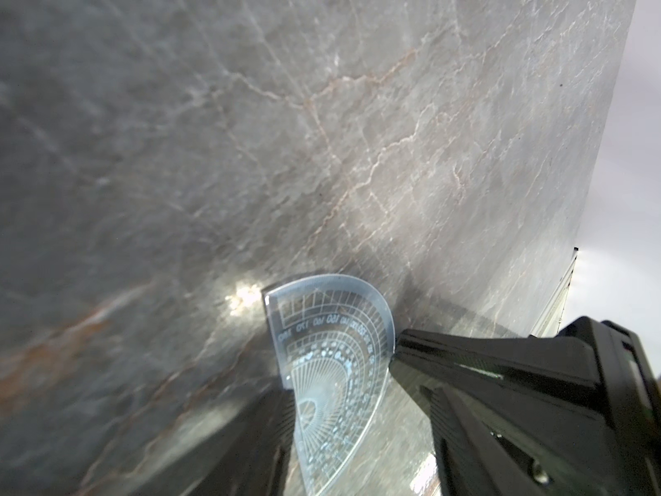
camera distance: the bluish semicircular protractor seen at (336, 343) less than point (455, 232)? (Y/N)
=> Y
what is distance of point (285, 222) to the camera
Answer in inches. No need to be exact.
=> Maybe 3 inches.
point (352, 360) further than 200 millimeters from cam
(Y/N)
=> N
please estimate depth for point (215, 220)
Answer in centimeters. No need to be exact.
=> I'd estimate 7 centimeters.
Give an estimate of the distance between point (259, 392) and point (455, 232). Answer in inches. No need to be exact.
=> Estimated: 5 inches.
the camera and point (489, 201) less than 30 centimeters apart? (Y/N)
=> Y
